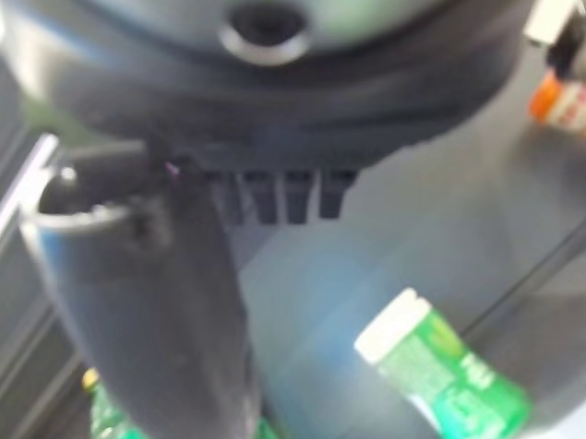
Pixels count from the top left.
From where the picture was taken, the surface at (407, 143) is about 6.3 centimetres away.
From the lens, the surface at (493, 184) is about 33.2 centimetres away.
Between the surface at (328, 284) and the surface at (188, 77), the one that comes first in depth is the surface at (188, 77).
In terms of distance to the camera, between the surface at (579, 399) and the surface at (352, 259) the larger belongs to the surface at (352, 259).
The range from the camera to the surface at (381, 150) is 6.5 centimetres.
